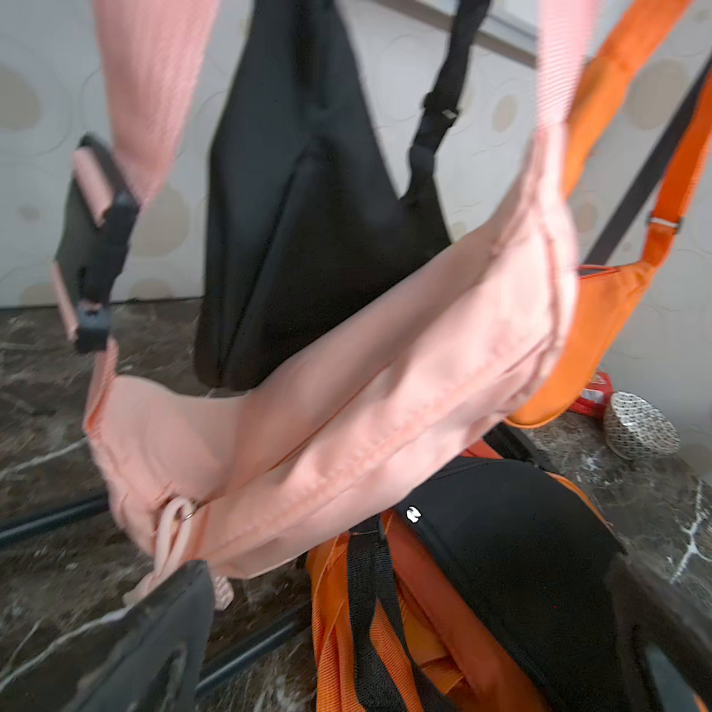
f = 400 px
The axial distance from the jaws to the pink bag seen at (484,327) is 7.5 cm.
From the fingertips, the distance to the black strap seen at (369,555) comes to 25.3 cm.
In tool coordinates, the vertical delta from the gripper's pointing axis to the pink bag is 2.9 cm up.
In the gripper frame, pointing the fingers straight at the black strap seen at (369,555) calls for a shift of 3.3 cm left and 19.4 cm down.
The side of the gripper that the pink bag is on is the right.
